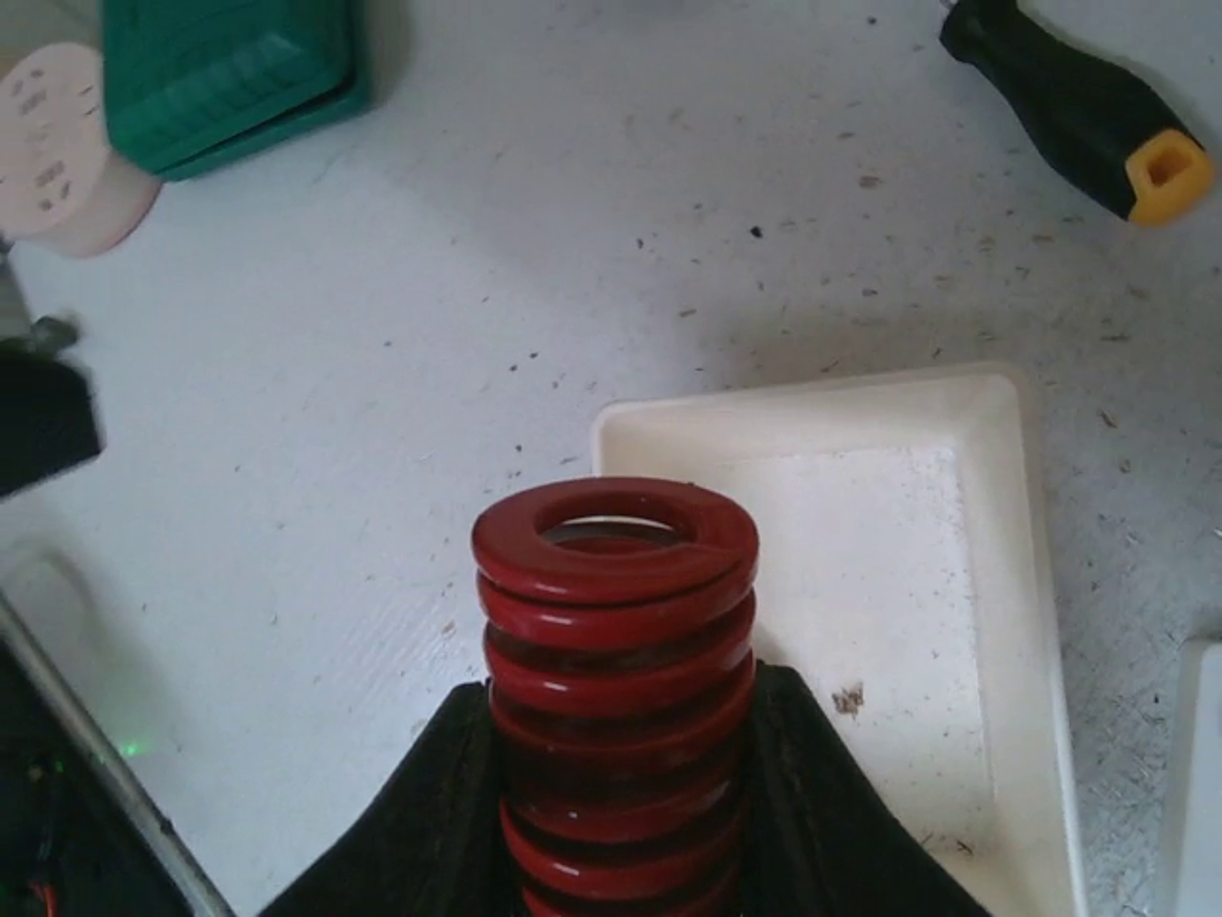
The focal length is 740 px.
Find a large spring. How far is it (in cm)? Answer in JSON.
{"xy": [617, 597], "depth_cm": 7.2}
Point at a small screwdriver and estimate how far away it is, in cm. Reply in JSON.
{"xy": [1093, 119], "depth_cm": 21.6}
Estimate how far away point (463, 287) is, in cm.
30.3
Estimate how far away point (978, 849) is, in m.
0.221
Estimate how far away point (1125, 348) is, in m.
0.227
